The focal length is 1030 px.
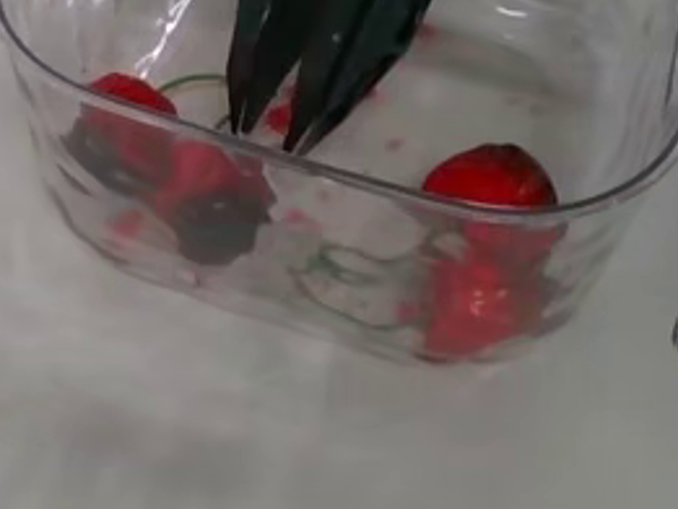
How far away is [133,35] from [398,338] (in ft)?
0.40

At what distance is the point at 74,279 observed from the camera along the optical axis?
25.5 centimetres

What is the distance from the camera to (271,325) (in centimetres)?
25.4

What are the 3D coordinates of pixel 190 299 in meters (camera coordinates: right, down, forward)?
(-0.037, 0.012, 0.255)

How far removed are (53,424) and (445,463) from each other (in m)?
0.09

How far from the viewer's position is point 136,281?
25.7 cm

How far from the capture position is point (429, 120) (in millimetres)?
296

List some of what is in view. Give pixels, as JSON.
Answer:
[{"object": "clear bowl", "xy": [11, 1]}]

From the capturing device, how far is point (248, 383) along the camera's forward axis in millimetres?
246

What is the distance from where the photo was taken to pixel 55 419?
23.4 cm

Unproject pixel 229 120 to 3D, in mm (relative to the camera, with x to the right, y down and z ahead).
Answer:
(-30, -37, 283)

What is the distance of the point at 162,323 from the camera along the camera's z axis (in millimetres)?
251

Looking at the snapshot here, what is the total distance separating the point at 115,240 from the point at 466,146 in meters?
0.10

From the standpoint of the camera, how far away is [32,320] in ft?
0.81
